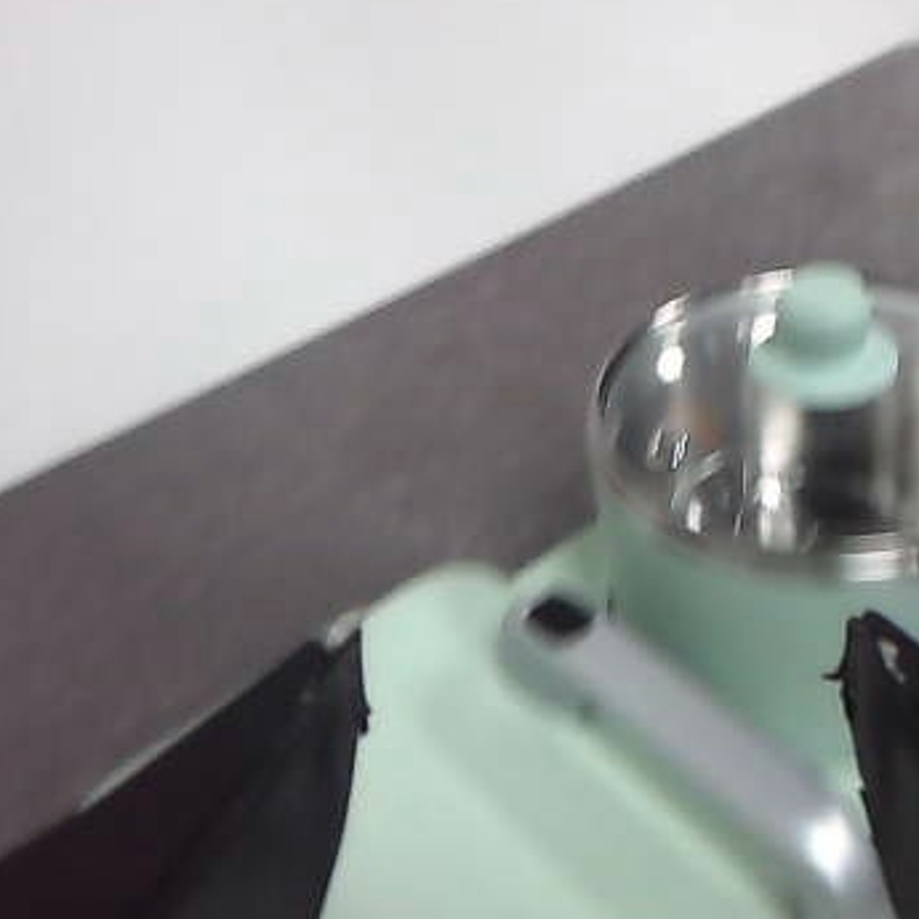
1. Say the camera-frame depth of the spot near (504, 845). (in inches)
14 inches
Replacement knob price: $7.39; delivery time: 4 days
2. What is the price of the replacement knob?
The replacement knob costs $7.39.
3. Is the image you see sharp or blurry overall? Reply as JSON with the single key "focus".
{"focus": "blurry"}
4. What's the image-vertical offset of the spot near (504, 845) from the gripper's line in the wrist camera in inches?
Down: 7 inches
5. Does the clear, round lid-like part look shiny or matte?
It looks shiny, with bright reflections on it.
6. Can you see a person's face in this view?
No, there is no person's face in view.
